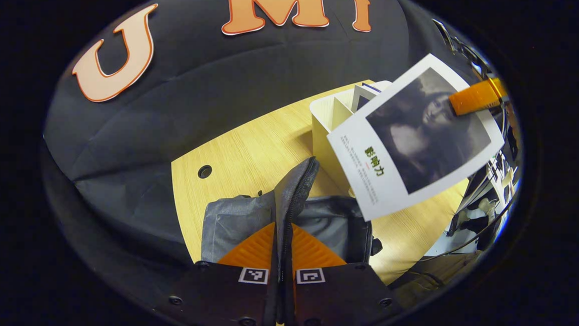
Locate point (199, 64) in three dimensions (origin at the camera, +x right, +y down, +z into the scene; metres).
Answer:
(-0.233, -0.297, 0.295)

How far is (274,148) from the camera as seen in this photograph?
20.33 inches

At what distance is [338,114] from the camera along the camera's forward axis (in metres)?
0.391

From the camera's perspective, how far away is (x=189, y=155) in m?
0.532

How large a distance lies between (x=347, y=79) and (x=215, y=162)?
0.729 metres

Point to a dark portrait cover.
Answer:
(410,137)

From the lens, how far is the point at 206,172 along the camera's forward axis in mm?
483

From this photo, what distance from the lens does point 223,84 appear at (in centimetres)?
39.5

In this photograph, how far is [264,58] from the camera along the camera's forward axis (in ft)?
1.260

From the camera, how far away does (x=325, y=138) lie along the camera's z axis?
13.78 inches

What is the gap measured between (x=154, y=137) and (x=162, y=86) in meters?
0.206

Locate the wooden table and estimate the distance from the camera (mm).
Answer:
(240, 147), 532 mm

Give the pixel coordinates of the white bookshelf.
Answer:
(323,128)

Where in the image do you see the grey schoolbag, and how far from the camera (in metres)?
(230, 217), 0.353 metres

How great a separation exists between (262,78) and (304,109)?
23.6 centimetres

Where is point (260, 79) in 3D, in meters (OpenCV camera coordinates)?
(-0.091, -0.311, 0.449)

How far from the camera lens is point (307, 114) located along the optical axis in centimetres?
60.3

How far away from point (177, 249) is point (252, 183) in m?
0.550

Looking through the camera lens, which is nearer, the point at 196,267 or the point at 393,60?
the point at 196,267

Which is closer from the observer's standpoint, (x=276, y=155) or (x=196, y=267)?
(x=196, y=267)

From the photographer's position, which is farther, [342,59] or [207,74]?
[342,59]
